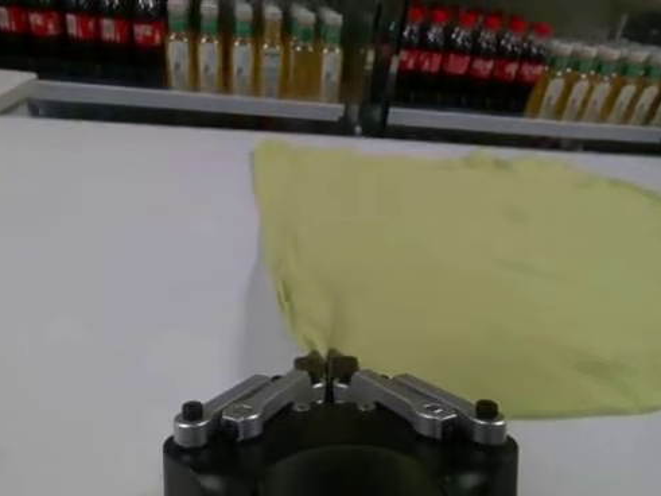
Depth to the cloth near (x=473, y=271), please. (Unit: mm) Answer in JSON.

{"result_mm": 375}

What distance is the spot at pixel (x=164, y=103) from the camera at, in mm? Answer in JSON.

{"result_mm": 1016}

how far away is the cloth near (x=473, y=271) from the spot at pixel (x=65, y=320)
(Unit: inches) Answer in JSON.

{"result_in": 12}

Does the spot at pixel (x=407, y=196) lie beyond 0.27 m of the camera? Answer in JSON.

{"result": true}

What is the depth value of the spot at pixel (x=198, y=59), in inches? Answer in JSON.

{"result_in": 40}

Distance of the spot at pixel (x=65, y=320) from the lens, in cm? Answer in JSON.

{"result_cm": 26}

